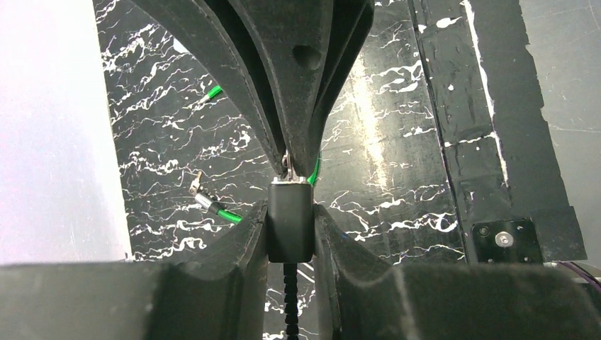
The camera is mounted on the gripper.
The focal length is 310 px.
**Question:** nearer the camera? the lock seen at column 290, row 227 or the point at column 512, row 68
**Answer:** The lock seen at column 290, row 227 is nearer the lens.

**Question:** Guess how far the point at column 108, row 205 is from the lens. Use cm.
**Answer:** About 72.8 centimeters from the camera.

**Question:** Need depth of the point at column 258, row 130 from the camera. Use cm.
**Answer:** The point at column 258, row 130 sits about 12.1 centimeters away.

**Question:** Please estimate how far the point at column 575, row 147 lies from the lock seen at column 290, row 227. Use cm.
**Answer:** I'd say 41.7 centimeters.

